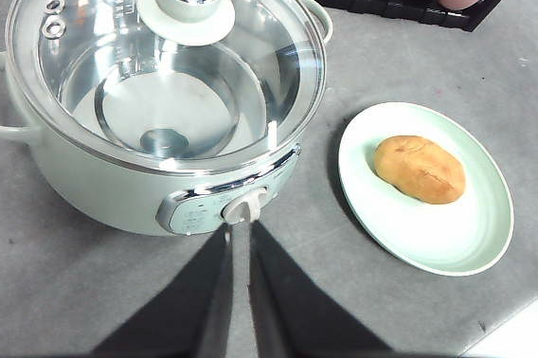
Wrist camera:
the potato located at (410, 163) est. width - 6.2 centimeters
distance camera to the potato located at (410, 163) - 44.7 centimeters
